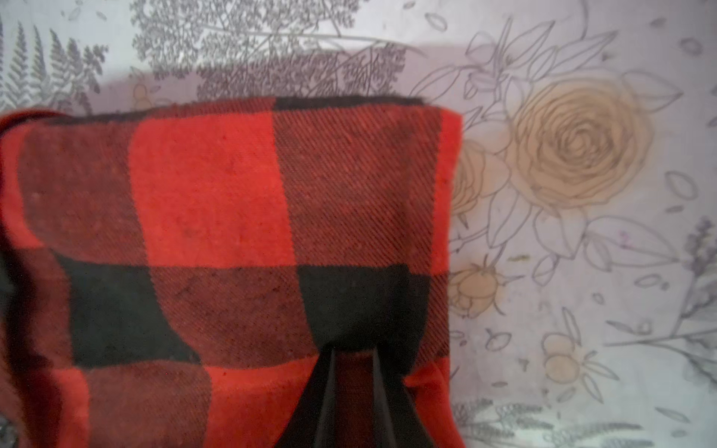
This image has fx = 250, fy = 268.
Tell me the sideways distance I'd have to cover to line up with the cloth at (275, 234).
left 25 millimeters
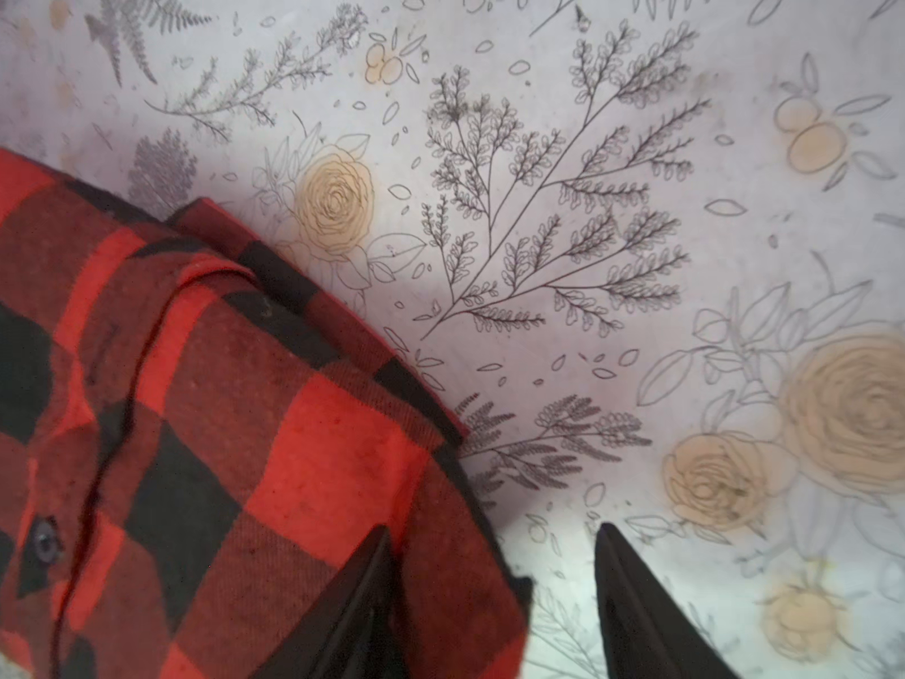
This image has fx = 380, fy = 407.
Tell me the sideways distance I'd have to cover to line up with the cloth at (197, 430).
left 93 millimeters
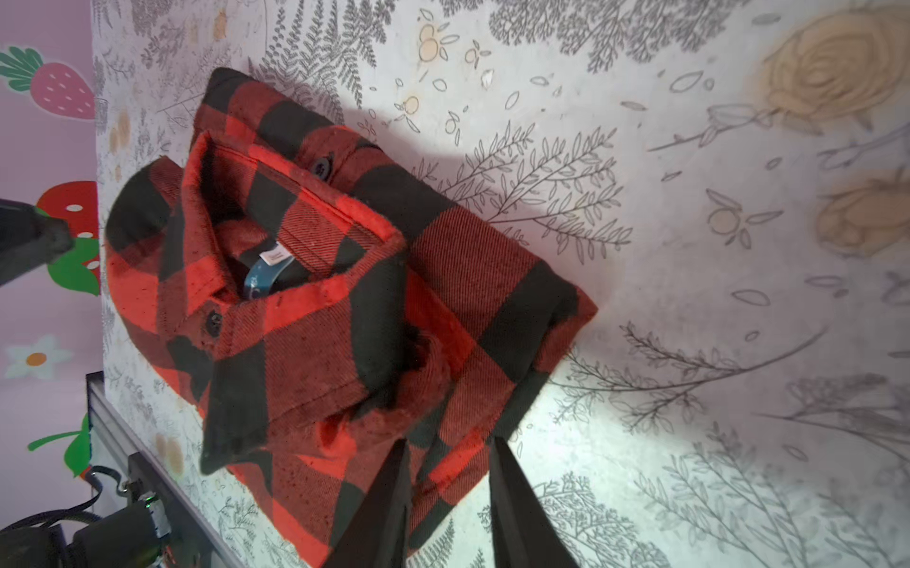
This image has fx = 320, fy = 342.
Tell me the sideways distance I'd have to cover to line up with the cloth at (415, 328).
left 11 millimeters
